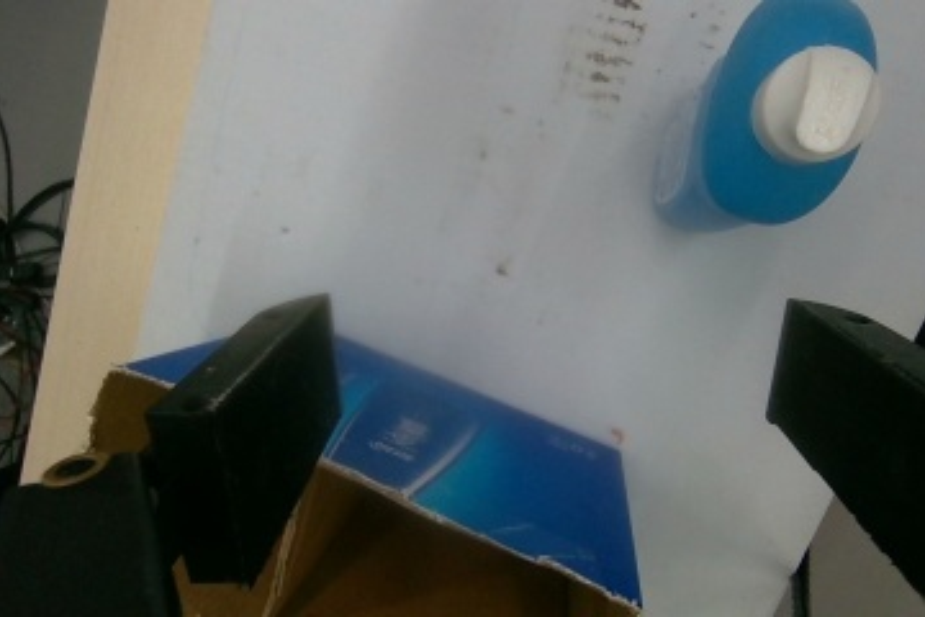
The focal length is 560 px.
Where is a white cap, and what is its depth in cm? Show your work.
Position in the image: (818, 96)
Endpoints: (817, 47), (817, 160)
Size in the image = 160 − 47 = 113 px
Real size ≈ 3.3 cm
Depth = focal length × real size / size in the image = 560 × 3.3 / 113 = 16.4 cm
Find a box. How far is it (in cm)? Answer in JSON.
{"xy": [463, 520], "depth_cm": 23.2}
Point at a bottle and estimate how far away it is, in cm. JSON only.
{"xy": [761, 145], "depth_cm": 17.5}
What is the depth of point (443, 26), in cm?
35.5
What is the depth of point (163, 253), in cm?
40.7
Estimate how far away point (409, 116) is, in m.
0.366
